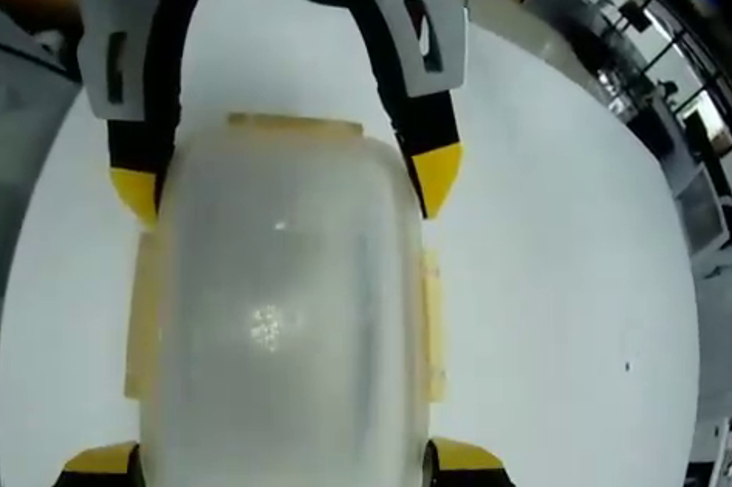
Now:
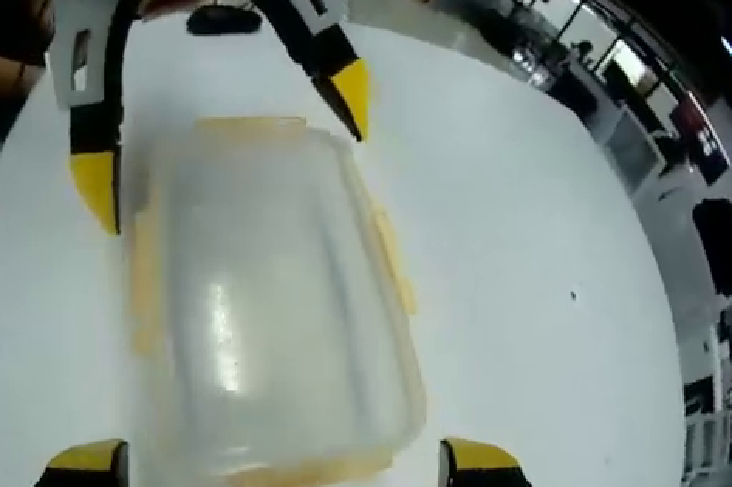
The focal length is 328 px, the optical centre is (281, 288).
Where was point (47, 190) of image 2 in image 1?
hidden
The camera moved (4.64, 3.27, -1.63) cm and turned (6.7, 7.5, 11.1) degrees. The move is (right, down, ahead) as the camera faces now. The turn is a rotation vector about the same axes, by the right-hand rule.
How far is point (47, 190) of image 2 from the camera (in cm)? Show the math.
In image 1: hidden, so can't triangulate
Depth by eye ≈ 20.6 cm
